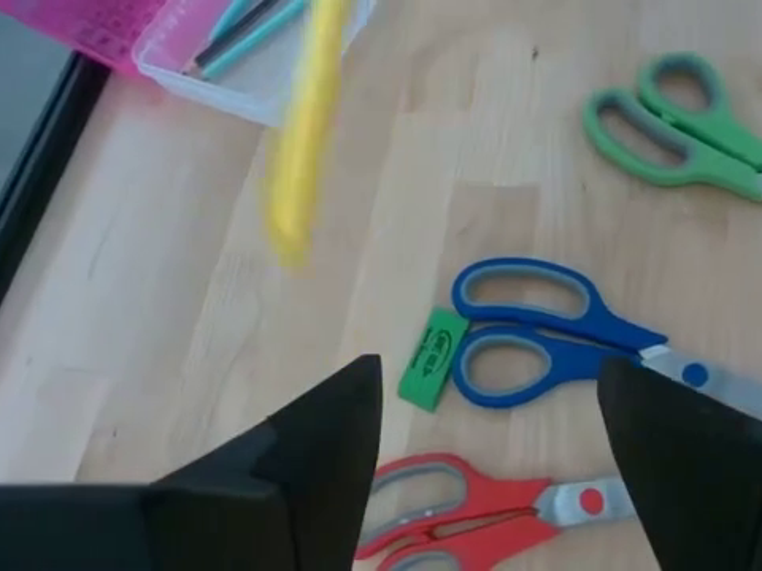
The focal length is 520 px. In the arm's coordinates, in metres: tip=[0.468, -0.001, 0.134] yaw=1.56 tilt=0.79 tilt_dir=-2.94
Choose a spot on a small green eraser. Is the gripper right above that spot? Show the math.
Small green eraser: at (423, 381)
Spot straight below the gripper: (533, 452)
Offset right in the picture ≈ -0.050 m
Offset up in the picture ≈ 0.034 m
Picture right, in the arm's axes = (cos(yaw), sin(yaw)) = (cos(1.56), sin(1.56)) = (0.011, 1.000)
Picture up, in the arm's axes = (-sin(yaw), cos(yaw)) = (-1.000, 0.011)
Move = offset right × picture right + offset up × picture up = -0.050 × (0.011, 1.000) + 0.034 × (-1.000, 0.011) = (-0.035, -0.050) m
Target = tip + move = (0.468, -0.001) + (-0.035, -0.050) = (0.433, -0.051) m
Length of the move = √((-0.035)² + (-0.050)²) = 0.061 m
Lined up (within 0.02 m)? 0.061 ≥ 0.02, so no
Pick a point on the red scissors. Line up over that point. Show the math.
Red scissors: at (529, 508)
Spot straight below the gripper: (533, 452)
Offset right in the picture ≈ -0.003 m
Offset up in the picture ≈ -0.023 m
Picture right, in the arm's axes = (cos(yaw), sin(yaw)) = (cos(1.56), sin(1.56)) = (0.011, 1.000)
Picture up, in the arm's axes = (-sin(yaw), cos(yaw)) = (-1.000, 0.011)
Move = offset right × picture right + offset up × picture up = -0.003 × (0.011, 1.000) + (-0.023) × (-1.000, 0.011) = (0.023, -0.003) m
Target = tip + move = (0.468, -0.001) + (0.023, -0.003) = (0.491, -0.004) m
Length of the move = √(0.023² + (-0.003)²) = 0.023 m
Already lined up (within 0.02 m)? 0.023 ≥ 0.02, so no
